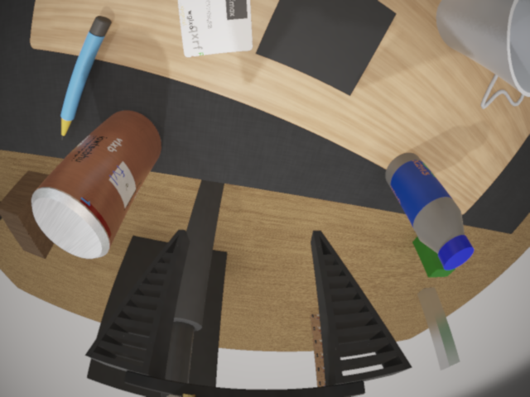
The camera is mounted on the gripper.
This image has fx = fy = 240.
From the hand's current position, the marker is to the left.
For the fingers to line up with the cup, the hand should shift 15.4 centimetres to the right.
If you compare the tile and the can, the one nearest the gripper jaws is the can.
To be in line with the card, the fingertips should slide 2.8 centimetres to the left.
